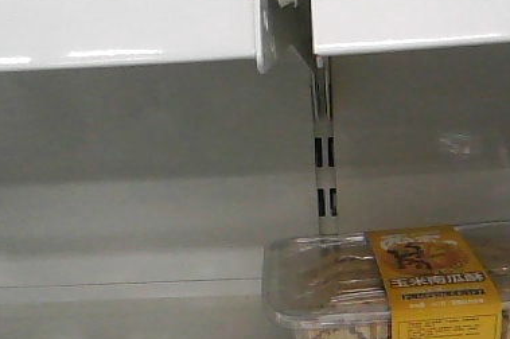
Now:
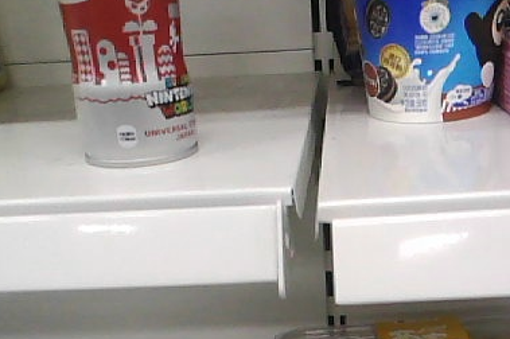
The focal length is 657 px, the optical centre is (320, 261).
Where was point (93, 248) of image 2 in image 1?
[67, 31]
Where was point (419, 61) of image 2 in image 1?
out of view
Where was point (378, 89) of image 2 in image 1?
out of view
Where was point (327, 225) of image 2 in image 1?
out of view
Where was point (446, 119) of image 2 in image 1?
out of view
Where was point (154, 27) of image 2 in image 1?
out of view
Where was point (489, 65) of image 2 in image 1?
out of view
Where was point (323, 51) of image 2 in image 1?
out of view
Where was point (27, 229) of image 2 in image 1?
[0, 12]
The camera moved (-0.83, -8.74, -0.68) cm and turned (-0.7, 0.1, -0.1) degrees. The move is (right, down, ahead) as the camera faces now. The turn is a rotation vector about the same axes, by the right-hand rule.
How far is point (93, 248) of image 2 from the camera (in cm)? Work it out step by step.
Same point in image 1: (67, 31)
Lens distortion: small
With the camera's turn undone = (67, 31) rotated by (0.7, -0.1, 0.1) degrees = (65, 21)
Disparity in y = 21 - 248 = -227 px
Pixels from centre = 21 - 261 = -240 px
Depth = (focal length * move down - pixels from centre * move ahead) / disparity = (657 * (-8.74) - (-240) * (-0.68)) / (-227) = (-5742.18 - 163.2) / (-227) = -5905.38 / (-227) = 26.0 cm
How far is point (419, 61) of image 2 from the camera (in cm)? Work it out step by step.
Same point in image 1: out of view, so can't triangulate
Estimated depth ≈ 33.3 cm
